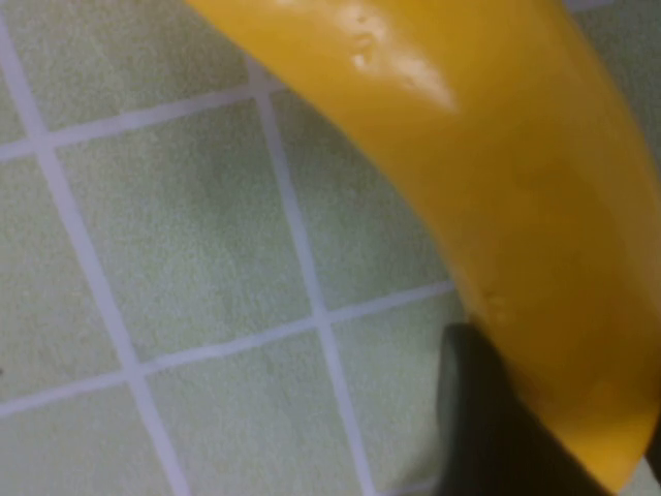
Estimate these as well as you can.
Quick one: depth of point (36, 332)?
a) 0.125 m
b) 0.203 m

a) 0.125 m

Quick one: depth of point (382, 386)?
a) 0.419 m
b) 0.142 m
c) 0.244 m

b) 0.142 m

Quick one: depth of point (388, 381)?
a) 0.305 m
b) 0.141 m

b) 0.141 m

